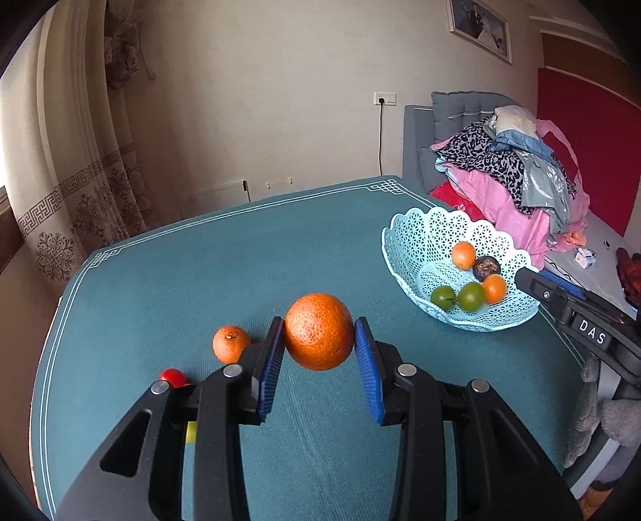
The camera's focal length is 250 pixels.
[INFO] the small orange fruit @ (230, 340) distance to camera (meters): 0.213
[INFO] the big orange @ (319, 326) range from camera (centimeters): 10.7
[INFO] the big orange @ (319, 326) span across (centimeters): 3.2
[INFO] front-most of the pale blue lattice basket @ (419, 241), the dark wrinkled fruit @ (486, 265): dark wrinkled fruit
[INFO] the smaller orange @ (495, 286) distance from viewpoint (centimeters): 23.5
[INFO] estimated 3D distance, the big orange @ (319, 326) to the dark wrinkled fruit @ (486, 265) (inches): 10.9
